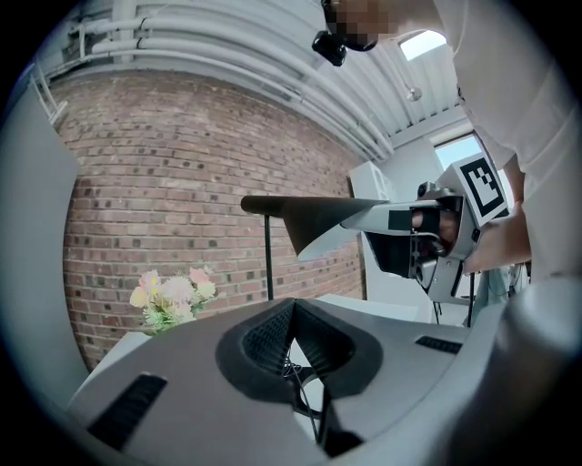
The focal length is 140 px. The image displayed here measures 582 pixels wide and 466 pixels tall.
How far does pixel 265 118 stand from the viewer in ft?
3.212

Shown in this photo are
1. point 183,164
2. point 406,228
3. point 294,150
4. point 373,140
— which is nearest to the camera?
point 406,228

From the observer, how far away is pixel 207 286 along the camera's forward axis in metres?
0.258

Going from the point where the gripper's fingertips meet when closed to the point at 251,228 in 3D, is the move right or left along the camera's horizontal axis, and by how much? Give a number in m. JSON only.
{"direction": "left", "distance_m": 0.227}

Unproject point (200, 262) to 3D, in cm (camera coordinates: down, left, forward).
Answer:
(15.9, 42.9, 58.3)

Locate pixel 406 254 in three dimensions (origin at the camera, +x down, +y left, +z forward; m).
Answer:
(0.032, -0.148, 0.144)

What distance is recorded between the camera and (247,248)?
731 millimetres

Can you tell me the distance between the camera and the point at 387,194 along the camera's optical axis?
1.488m

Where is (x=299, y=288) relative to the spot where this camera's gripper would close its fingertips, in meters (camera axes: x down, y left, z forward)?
(0.338, -0.055, 0.764)

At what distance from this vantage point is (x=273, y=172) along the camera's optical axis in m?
0.924

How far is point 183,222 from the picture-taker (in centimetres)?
56.5

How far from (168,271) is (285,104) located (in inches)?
70.03

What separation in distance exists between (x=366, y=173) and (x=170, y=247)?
67.86 inches

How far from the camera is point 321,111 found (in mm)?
1292

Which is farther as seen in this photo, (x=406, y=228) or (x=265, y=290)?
(x=265, y=290)

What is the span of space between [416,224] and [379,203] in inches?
1.72

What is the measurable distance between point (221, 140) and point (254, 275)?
0.853m

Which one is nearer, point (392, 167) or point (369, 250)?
point (369, 250)

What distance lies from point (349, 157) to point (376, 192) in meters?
0.878

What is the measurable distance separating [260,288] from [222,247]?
311 mm

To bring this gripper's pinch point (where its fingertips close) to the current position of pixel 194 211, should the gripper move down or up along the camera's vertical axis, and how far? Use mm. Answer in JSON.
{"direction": "up", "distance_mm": 142}

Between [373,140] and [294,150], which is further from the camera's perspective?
[373,140]

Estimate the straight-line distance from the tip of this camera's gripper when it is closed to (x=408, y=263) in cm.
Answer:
14.9

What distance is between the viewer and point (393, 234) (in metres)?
0.121

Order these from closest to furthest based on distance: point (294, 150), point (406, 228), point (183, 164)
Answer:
point (406, 228), point (183, 164), point (294, 150)

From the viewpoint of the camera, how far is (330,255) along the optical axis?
1107 millimetres

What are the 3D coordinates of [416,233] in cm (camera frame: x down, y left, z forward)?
(0.4, -12.5, 10.9)
